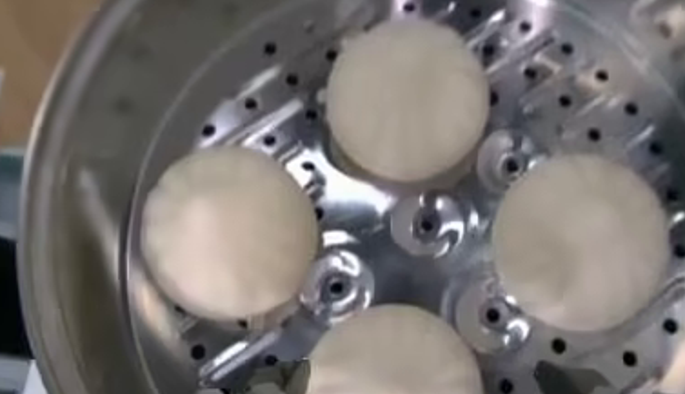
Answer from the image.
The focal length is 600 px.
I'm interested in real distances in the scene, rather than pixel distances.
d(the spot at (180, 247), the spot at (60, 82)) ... 8.0 cm
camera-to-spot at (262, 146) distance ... 30.8 cm
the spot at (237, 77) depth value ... 32.1 cm
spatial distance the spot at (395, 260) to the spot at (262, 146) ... 9.0 cm
